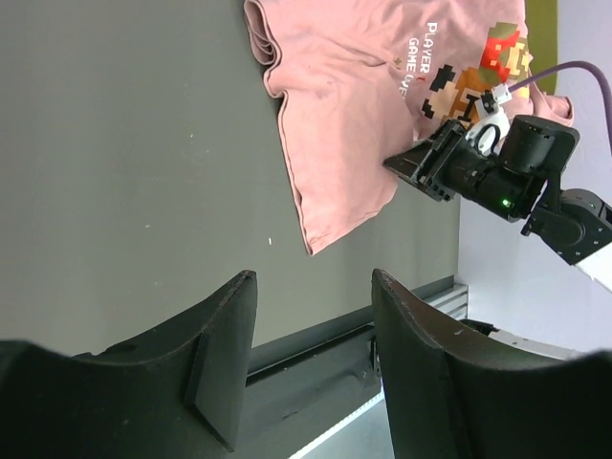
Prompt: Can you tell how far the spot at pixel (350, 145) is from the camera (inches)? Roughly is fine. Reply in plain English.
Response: The distance between the lens and the spot at pixel (350, 145) is 20 in.

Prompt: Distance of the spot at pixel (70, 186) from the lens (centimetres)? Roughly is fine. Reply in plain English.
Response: From the lens, the spot at pixel (70, 186) is about 28 cm away.

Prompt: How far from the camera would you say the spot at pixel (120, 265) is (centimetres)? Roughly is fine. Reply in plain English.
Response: In camera coordinates, the spot at pixel (120, 265) has a depth of 31 cm.

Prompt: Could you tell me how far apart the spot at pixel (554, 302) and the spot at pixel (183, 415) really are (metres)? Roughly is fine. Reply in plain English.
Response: A string stretched from the spot at pixel (554, 302) to the spot at pixel (183, 415) would measure 0.87 m.

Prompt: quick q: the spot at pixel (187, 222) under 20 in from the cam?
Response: Yep

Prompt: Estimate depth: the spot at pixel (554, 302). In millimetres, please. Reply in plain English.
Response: The camera sees the spot at pixel (554, 302) at a depth of 756 mm.

